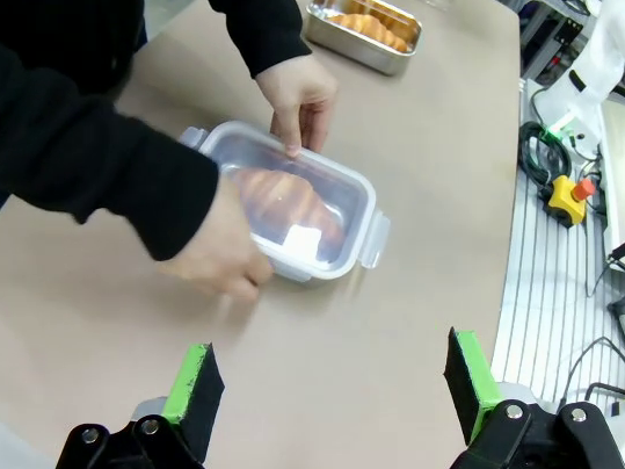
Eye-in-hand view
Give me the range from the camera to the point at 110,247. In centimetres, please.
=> 41.3 cm
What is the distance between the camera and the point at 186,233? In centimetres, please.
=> 29.9 cm
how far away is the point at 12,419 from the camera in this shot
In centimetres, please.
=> 30.9 cm
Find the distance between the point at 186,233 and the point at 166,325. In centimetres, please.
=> 14.1 cm
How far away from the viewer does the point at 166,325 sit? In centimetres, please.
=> 39.3 cm
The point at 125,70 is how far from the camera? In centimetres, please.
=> 52.3 cm
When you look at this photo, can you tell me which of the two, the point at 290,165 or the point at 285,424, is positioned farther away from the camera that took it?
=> The point at 290,165
